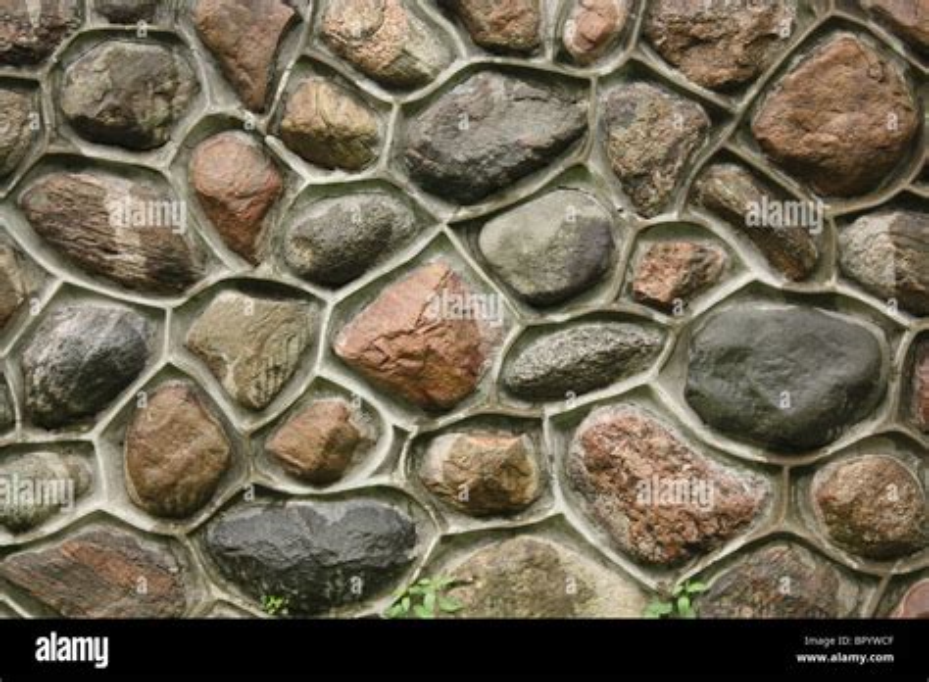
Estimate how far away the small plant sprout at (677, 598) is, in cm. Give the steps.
Endpoints: (645, 616), (707, 584)
Physical size ≈ 17.3 cm
Apparent size = √((707 - 645)² + (616 - 584)²) = 70 px
Focal length ≈ 1190 px
Distance from the camera = focal length · physical size / apparent size = 1190 · 17.3 / 70 = 294.1 cm
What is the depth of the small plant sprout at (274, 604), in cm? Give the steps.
Endpoints: (261, 605), (288, 605)
Physical size ≈ 6.9 cm
Apparent size = 288 - 261 = 27 px
Distance from the camera = focal length · physical size / apparent size = 1190 · 6.9 / 27 = 304.1 cm
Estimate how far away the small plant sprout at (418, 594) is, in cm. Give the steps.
Endpoints: (386, 609), (460, 608)
Physical size ≈ 18.5 cm
Apparent size = √((460 - 386)² + (609 - 608)²) = 74 px
Distance from the camera = focal length · physical size / apparent size = 1190 · 18.5 / 74 = 297.5 cm
